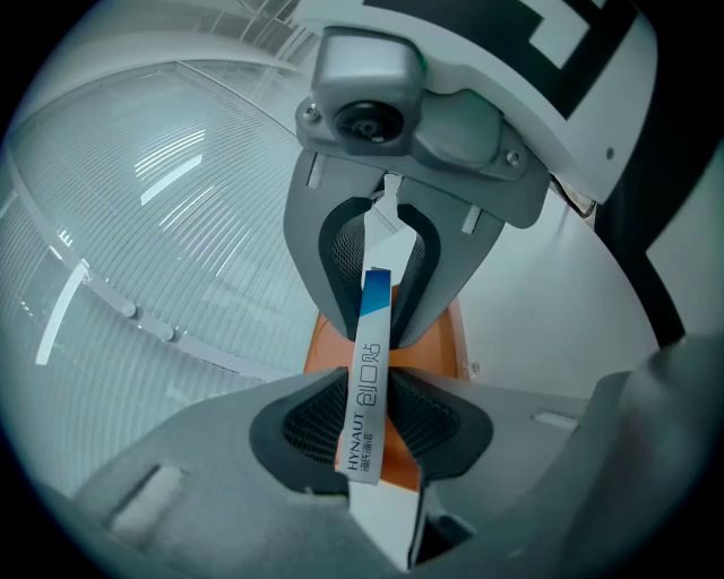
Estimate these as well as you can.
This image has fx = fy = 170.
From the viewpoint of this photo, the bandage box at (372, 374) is 7.5 centimeters away.
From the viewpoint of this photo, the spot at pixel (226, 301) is 35.3 centimeters away.
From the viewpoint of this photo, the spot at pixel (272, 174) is 58.6 centimeters away.
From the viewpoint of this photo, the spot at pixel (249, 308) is 39.0 centimeters away.
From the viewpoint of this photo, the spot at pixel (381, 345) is 8.2 centimeters away.
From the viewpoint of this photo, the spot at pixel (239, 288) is 38.6 centimeters away.
